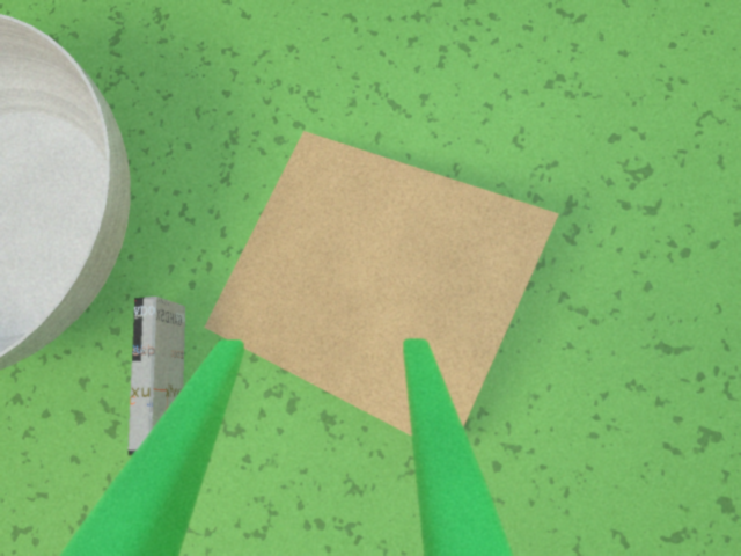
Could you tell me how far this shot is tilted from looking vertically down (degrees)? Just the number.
13
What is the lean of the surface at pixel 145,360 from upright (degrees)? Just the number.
89
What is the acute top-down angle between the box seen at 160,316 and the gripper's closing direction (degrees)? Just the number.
89
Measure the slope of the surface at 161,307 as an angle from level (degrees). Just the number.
89
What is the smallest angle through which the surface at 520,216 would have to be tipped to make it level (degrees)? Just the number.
13
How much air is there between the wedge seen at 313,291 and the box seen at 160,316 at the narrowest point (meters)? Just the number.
0.007
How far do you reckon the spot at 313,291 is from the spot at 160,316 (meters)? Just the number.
0.053
